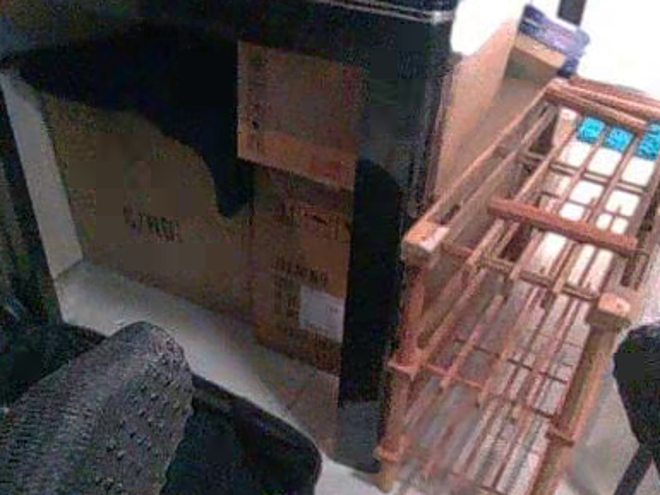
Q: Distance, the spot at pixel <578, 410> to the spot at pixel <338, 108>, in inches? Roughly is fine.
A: Approx. 17 inches
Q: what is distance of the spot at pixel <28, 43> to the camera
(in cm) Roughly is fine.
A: Approx. 99 centimetres
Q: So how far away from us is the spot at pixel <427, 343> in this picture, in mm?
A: Approx. 832 millimetres
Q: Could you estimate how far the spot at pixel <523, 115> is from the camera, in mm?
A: Approx. 953 millimetres
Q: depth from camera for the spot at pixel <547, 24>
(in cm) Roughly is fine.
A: Approx. 124 centimetres
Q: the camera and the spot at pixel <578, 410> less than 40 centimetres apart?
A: No
